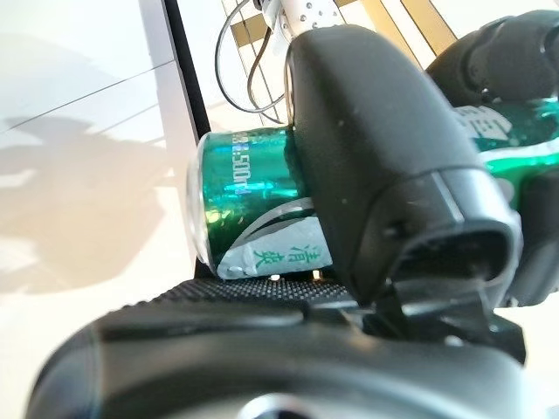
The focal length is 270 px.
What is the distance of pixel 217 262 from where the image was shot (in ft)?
0.26

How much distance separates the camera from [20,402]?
0.28m

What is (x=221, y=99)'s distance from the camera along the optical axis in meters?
0.33

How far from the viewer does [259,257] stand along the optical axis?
7.8 centimetres

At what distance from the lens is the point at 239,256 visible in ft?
0.26

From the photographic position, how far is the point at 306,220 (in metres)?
0.07

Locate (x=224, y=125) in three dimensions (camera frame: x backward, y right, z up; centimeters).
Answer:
(-32.2, -6.2, 9.6)

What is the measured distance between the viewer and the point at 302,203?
2.94 inches

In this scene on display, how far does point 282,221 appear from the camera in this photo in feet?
0.25

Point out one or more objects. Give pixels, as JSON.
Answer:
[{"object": "can", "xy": [244, 210]}]
